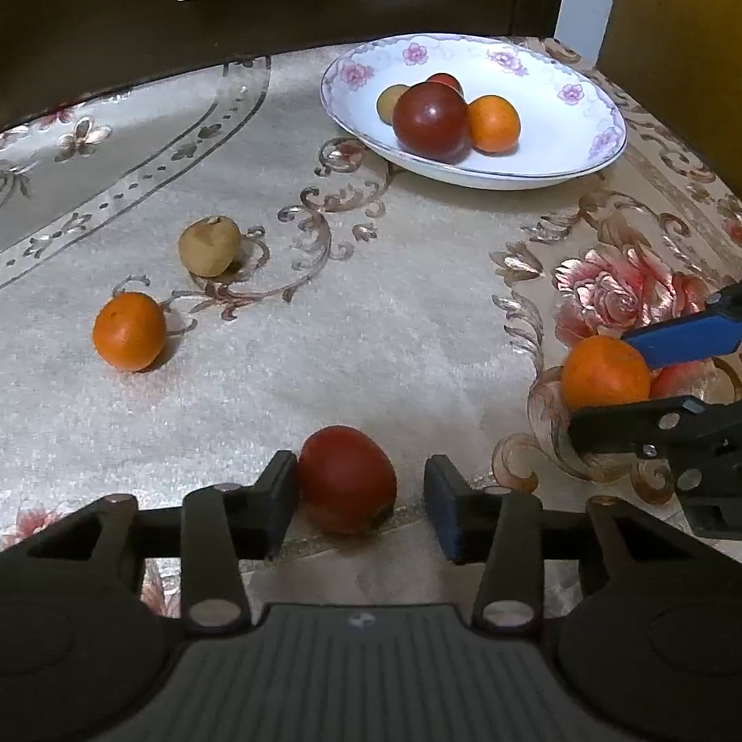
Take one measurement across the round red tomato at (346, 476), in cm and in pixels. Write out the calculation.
Actual span: about 3.4 cm
Endpoints: (339, 425), (355, 536)
Span in the image = sqrt((355 - 339)^2 + (536 - 425)^2) = 112 px
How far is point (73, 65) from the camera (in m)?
0.272
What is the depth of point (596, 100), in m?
0.264
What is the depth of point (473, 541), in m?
0.100
